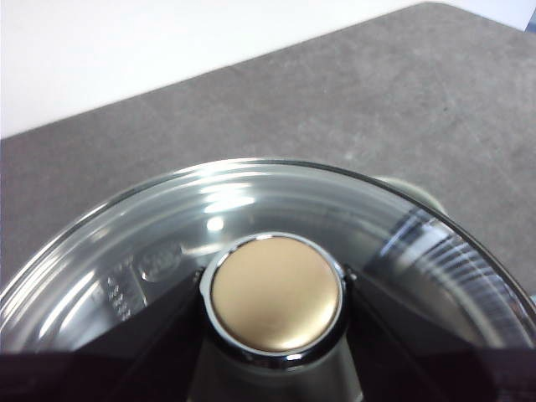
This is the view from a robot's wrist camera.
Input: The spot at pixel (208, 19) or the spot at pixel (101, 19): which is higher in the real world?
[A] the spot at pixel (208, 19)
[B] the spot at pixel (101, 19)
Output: [B] the spot at pixel (101, 19)
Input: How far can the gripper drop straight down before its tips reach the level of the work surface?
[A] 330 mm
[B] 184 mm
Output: [B] 184 mm
